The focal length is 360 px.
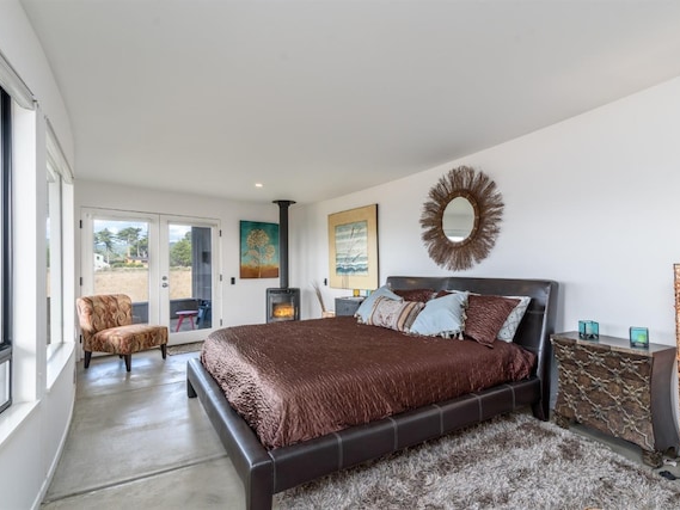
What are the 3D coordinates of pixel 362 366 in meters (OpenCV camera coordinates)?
(0.14, 0.68, 2.18)

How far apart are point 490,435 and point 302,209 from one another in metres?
5.19

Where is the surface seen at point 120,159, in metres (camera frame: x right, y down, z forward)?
(-2.39, -1.04, 3.97)

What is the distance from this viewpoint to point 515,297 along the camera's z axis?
9.68ft

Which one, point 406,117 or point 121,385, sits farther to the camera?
point 121,385

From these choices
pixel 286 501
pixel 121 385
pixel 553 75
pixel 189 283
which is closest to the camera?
pixel 286 501

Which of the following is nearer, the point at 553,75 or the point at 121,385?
the point at 553,75

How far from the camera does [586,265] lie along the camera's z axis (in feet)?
8.99

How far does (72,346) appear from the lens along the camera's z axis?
3.04 metres

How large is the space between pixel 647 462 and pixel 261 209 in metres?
5.92

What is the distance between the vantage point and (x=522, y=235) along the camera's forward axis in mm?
3208

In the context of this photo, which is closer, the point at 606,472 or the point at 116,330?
the point at 606,472

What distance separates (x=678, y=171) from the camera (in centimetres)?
223

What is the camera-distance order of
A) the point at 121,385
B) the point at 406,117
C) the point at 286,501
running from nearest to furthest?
the point at 286,501, the point at 406,117, the point at 121,385

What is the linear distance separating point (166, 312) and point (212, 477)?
3995 mm

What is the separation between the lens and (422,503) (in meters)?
1.80

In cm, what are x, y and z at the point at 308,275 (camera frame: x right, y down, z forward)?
(-56, 37, 660)

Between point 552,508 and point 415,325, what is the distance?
1.55 m

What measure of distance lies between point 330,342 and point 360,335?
37 cm

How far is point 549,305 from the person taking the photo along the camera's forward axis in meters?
2.78

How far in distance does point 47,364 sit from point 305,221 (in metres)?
4.84

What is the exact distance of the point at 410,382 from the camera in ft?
7.23

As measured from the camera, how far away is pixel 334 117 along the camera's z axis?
284cm
